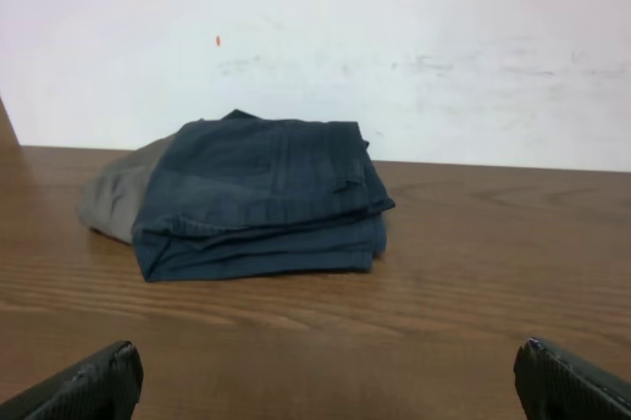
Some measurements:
Question: Relative to my fingertips, how far to the side is the navy fabric at column 266, row 202? Report lengths in metres.
Answer: 0.061 m left.

Question: The navy fabric at column 266, row 202: still ahead of the fingertips after they advance 0.6 m in the direction they face?
Answer: No.

